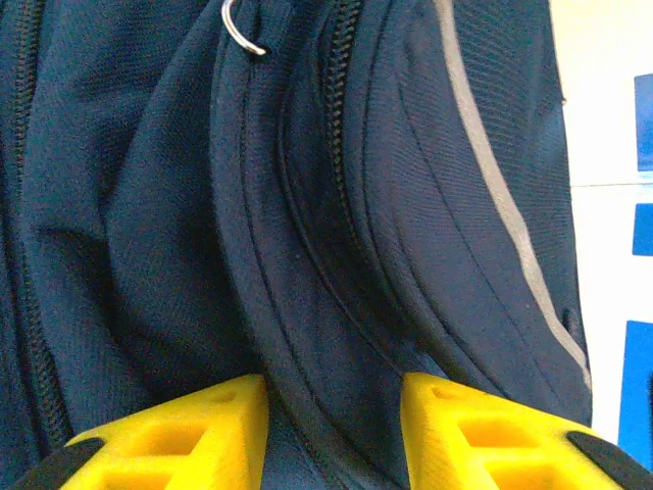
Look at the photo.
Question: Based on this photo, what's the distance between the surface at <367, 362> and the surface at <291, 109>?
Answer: About 59 mm

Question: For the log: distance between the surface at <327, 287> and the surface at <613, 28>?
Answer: About 547 mm

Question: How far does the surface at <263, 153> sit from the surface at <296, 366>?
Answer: About 44 mm

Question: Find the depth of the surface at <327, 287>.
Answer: About 89 mm

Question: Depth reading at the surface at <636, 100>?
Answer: About 540 mm

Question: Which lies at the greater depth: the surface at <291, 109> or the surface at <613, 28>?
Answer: The surface at <613, 28>

